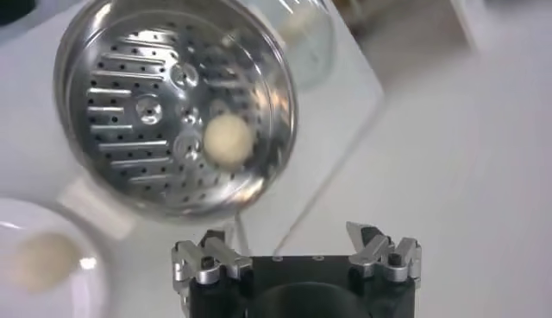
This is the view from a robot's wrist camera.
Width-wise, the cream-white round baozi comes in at 0.07 metres.
